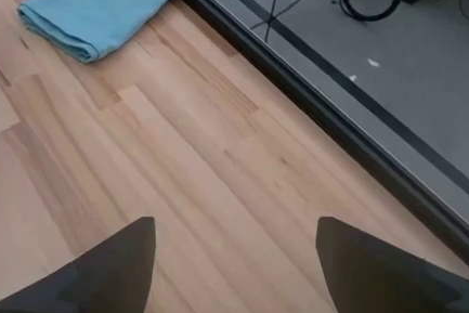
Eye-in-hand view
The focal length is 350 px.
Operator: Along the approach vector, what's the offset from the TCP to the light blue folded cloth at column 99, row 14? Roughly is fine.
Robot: About 354 mm.
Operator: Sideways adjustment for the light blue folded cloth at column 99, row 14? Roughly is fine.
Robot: 140 mm left.
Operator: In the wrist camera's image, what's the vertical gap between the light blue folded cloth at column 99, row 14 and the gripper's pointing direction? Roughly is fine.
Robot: 81 mm up.
